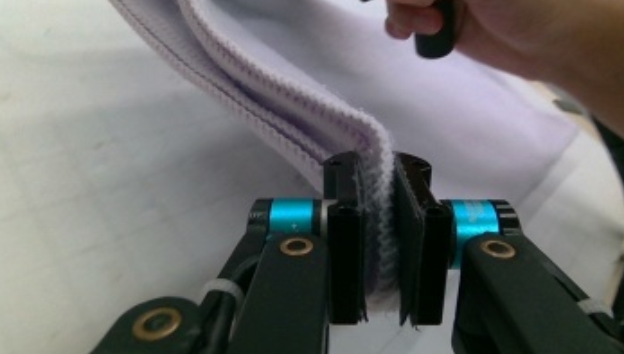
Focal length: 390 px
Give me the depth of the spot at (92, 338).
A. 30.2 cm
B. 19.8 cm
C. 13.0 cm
C.
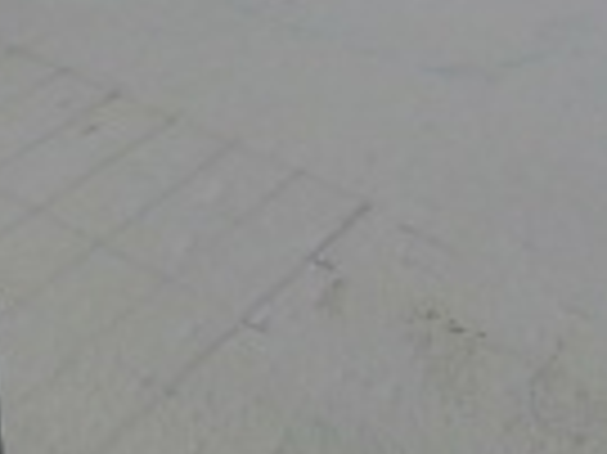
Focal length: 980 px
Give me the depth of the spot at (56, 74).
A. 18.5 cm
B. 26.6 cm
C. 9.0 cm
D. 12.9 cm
B.
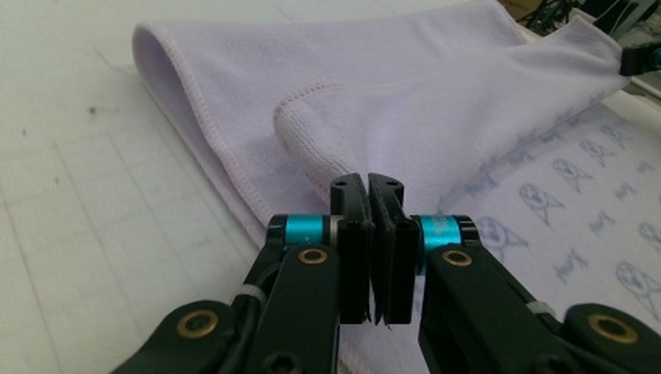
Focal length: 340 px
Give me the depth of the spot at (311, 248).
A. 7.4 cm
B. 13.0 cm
A.
